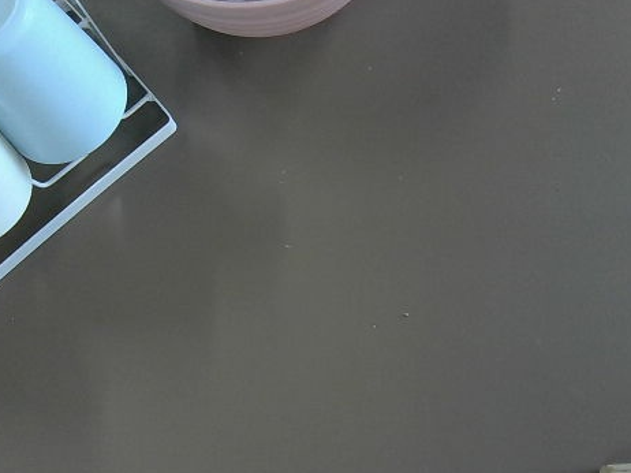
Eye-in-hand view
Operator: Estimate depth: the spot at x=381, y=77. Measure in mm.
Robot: 452 millimetres
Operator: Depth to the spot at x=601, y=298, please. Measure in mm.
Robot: 411 millimetres
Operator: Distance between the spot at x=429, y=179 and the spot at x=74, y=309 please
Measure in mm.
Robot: 256 millimetres
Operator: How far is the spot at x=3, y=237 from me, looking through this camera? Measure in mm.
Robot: 437 millimetres
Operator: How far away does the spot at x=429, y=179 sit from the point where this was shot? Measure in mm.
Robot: 434 millimetres
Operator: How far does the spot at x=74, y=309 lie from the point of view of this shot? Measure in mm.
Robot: 425 millimetres
